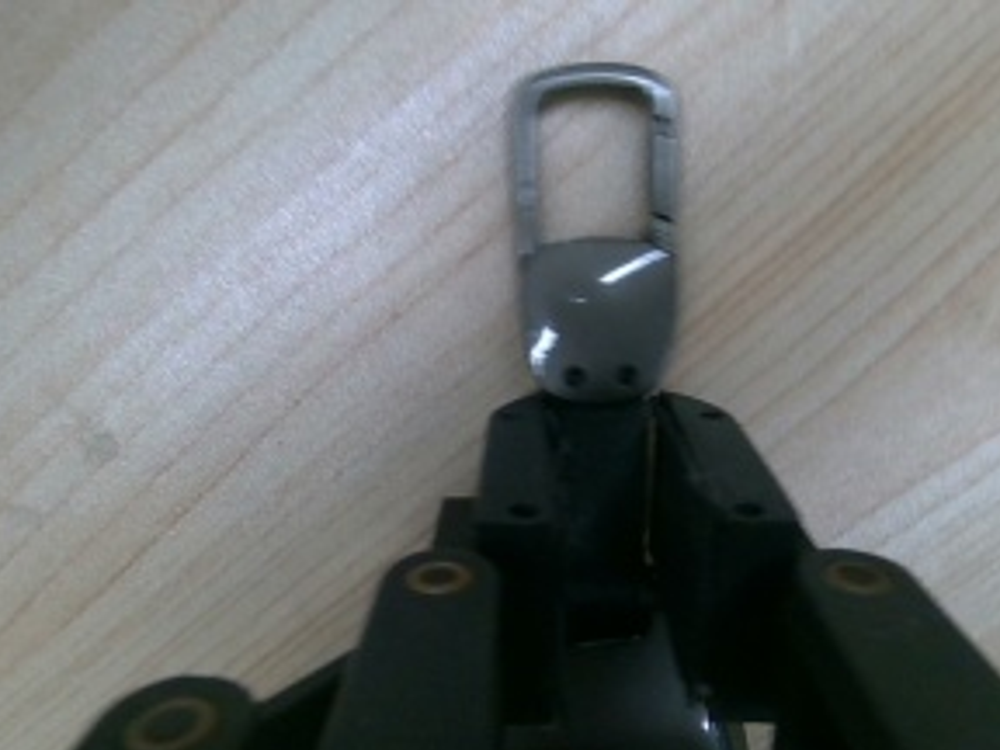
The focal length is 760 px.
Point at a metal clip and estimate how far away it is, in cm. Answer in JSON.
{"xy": [595, 279], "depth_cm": 8.4}
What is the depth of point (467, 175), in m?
0.10
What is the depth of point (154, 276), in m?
0.10
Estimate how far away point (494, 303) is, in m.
0.11
